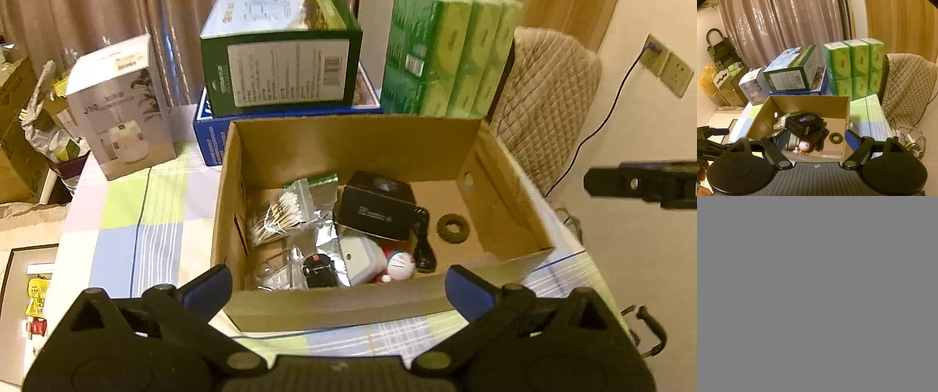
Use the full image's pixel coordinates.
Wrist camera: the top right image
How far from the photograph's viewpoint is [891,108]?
0.58 m

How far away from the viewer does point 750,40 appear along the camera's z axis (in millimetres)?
1267

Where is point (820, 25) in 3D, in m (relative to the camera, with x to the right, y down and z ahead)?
(0.037, -0.914, 1.075)

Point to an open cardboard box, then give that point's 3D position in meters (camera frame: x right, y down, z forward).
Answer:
(811, 101), at (-0.022, -0.012, 0.421)

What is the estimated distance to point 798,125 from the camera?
34.9 cm

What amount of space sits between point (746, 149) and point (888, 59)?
585mm

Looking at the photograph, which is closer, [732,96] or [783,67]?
[783,67]

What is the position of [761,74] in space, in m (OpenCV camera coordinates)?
(-0.316, -0.167, 0.571)

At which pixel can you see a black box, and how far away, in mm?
[804, 124], 365 mm

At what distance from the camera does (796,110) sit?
491mm

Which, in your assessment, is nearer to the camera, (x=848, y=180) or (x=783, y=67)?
(x=848, y=180)

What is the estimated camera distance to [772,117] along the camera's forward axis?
47.5cm

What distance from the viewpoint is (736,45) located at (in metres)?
1.36

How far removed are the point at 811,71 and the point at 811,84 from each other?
62mm

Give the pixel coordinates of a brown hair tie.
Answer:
(835, 138)

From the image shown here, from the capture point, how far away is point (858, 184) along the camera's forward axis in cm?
4.0

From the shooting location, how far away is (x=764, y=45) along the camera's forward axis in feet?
4.39

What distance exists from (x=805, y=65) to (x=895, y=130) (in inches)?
28.10

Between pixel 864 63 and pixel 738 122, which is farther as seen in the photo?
pixel 738 122

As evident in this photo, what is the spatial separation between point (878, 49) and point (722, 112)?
71.16 inches
